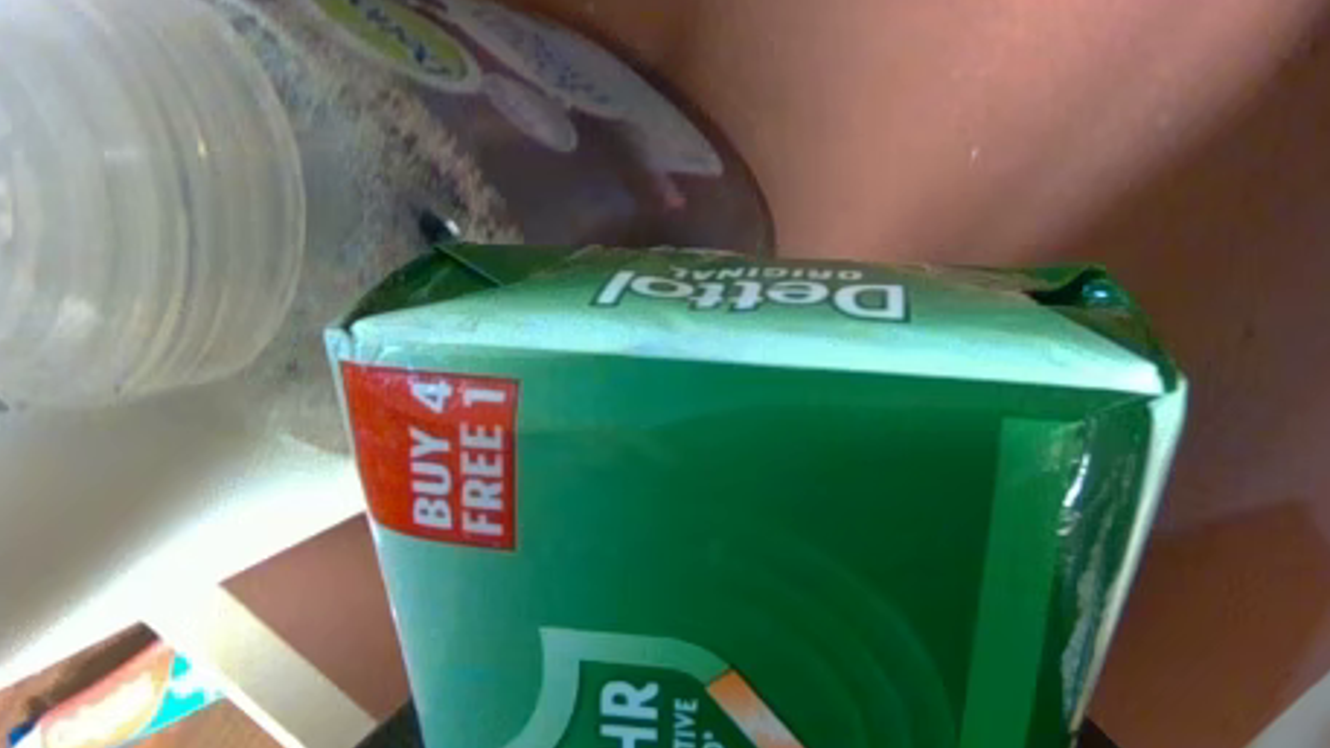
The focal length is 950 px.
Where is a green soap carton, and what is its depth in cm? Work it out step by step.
Location: (766, 484)
Edge pixels: (388, 582), (1127, 582)
Size in pixels = 1127 - 388 = 739 px
Physical size ≈ 4.8 cm
Distance = focal length · physical size / size in pixels = 950 · 4.8 / 739 = 6.2 cm
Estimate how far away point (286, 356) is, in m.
0.102
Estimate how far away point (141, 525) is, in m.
0.102
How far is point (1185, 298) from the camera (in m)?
0.169
